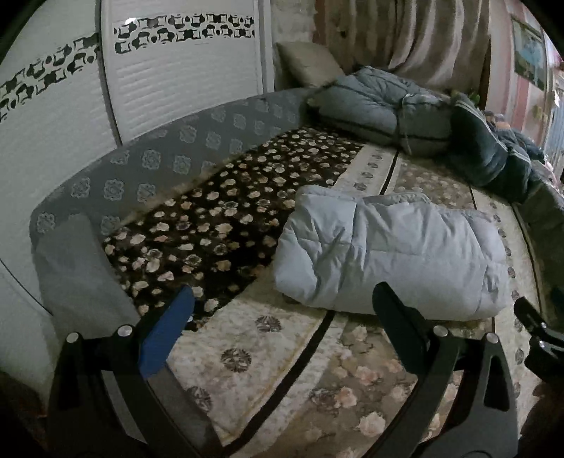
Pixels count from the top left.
### From where this photo was taken, how far away is the spot at pixel (x=327, y=398)?
Approximately 9.4 inches.

### Given the spot at pixel (x=220, y=341) and the spot at pixel (x=117, y=149), return the one closer to the camera.
Closer: the spot at pixel (x=220, y=341)

### Which is closest to the camera between the spot at pixel (x=273, y=411) and the spot at pixel (x=352, y=98)?
It's the spot at pixel (x=273, y=411).

### From the camera's point of view, is the spot at pixel (x=282, y=209) or the spot at pixel (x=344, y=96) farther away?
I think the spot at pixel (x=344, y=96).

